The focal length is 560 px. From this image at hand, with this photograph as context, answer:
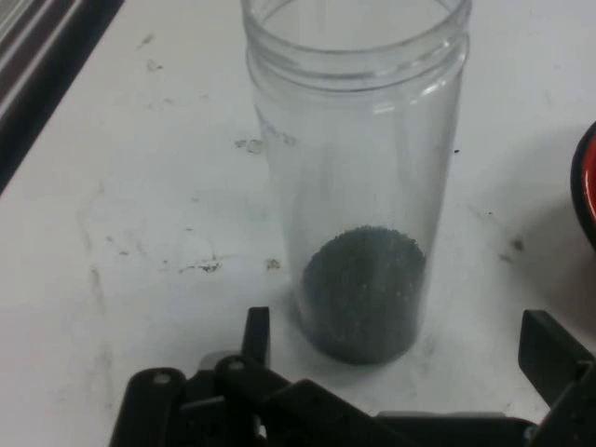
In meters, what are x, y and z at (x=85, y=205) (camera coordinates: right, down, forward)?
(-0.136, -0.011, 0.361)

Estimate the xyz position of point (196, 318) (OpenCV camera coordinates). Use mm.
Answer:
(-55, 52, 302)

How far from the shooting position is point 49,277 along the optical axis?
329 millimetres

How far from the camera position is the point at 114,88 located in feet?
1.414

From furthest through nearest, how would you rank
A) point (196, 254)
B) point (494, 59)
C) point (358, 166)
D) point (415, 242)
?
point (494, 59) > point (196, 254) > point (415, 242) > point (358, 166)

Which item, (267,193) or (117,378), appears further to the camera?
(267,193)

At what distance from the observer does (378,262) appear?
217 millimetres

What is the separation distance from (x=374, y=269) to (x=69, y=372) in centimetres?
17.3

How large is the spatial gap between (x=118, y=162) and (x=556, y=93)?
29.7 cm

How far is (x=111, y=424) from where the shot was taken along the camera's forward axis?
0.894 ft

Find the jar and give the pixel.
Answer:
(358, 178)

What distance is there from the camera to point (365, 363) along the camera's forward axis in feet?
0.906

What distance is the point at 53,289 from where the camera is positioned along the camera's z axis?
32.4 centimetres

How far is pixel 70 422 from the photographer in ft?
0.902

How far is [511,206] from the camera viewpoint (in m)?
0.327

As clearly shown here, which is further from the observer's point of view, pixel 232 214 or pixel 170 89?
pixel 170 89

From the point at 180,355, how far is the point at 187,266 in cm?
5.5

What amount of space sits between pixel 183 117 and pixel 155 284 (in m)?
0.139
